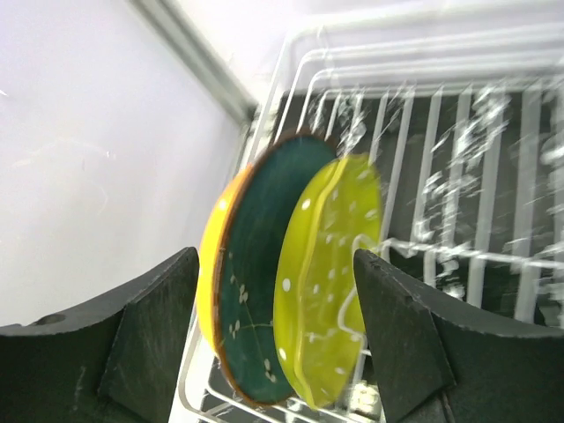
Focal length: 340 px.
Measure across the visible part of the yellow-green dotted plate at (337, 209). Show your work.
Physical size ≈ 16.3 cm
Edges: (305, 399), (343, 159)
Apparent size = √((343 - 305)² + (399 - 159)²) = 243 px
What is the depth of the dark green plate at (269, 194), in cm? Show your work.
Physical size ≈ 17.5 cm
Edges: (241, 396), (289, 135)
Apparent size = √((289 - 241)² + (396 - 135)²) = 265 px
Depth = focal length × physical size / apparent size = 340 × 17.5 / 265 = 22.5 cm
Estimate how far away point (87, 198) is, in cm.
34.4
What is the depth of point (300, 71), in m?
0.449
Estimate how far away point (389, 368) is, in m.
0.104
